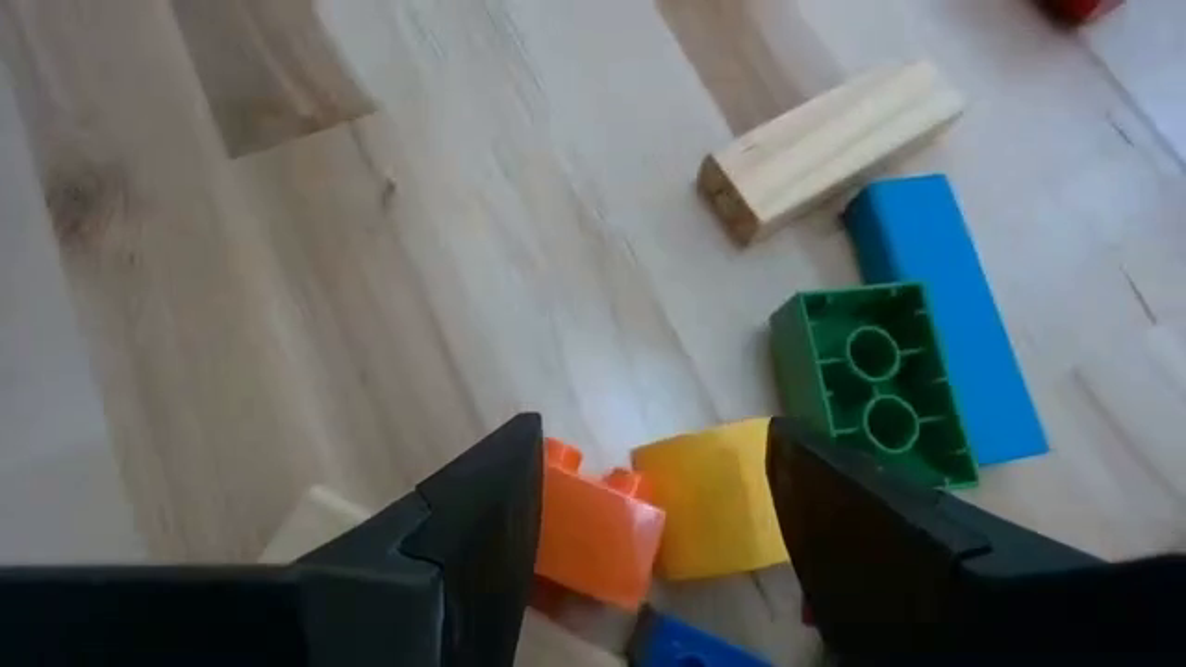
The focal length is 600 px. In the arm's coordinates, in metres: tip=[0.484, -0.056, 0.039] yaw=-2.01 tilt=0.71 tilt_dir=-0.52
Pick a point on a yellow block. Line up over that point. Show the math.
Yellow block: pixel (701, 469)
Going straight down, the gripper lands at: (640, 459)
Gap right in the image ≈ 0.012 m
Gap up in the image ≈ -0.003 m
Image right, in the arm's axes = (cos(yaw), sin(yaw)) = (cos(-2.01), sin(-2.01)) = (-0.425, -0.905)
Image up, in the arm's axes = (-sin(yaw), cos(yaw)) = (0.905, -0.425)
Move = gap right * image right + gap up * image up = 0.012 * (-0.425, -0.905) + (-0.003) * (0.905, -0.425) = (-0.008, -0.010) m
New position = tip + move = (0.484, -0.056) + (-0.008, -0.010) = (0.476, -0.066) m
Distance to move = sqrt((-0.008)^2 + (-0.010)^2) = 0.013 m
Already lined up (within 0.02 m)? 0.013 < 0.02, so yes
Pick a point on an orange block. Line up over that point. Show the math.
Orange block: pixel (603, 525)
Going straight down, the gripper lands at: (640, 459)
Gap right in the image ≈ -0.009 m
Gap up in the image ≈ -0.015 m
Image right, in the arm's axes = (cos(yaw), sin(yaw)) = (cos(-2.01), sin(-2.01)) = (-0.425, -0.905)
Image up, in the arm's axes = (-sin(yaw), cos(yaw)) = (0.905, -0.425)
Move = gap right * image right + gap up * image up = -0.009 * (-0.425, -0.905) + (-0.015) * (0.905, -0.425) = (-0.010, 0.015) m
New position = tip + move = (0.484, -0.056) + (-0.010, 0.015) = (0.474, -0.041) m
Distance to move = sqrt((-0.010)^2 + 0.015^2) = 0.018 m
Already lined up (within 0.02 m)? 0.018 < 0.02, so yes
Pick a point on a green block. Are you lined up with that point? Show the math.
Green block: pixel (858, 354)
Going straight down, the gripper lands at: (640, 459)
Gap right in the image ≈ 0.052 m
Gap up in the image ≈ 0.025 m
Image right, in the arm's axes = (cos(yaw), sin(yaw)) = (cos(-2.01), sin(-2.01)) = (-0.425, -0.905)
Image up, in the arm's axes = (-sin(yaw), cos(yaw)) = (0.905, -0.425)
Move = gap right * image right + gap up * image up = 0.052 * (-0.425, -0.905) + 0.025 * (0.905, -0.425) = (0.001, -0.058) m
New position = tip + move = (0.484, -0.056) + (0.001, -0.058) = (0.485, -0.114) m
Distance to move = sqrt(0.001^2 + (-0.058)^2) = 0.058 m
Lined up (within 0.02 m)? 0.058 >= 0.02, so no
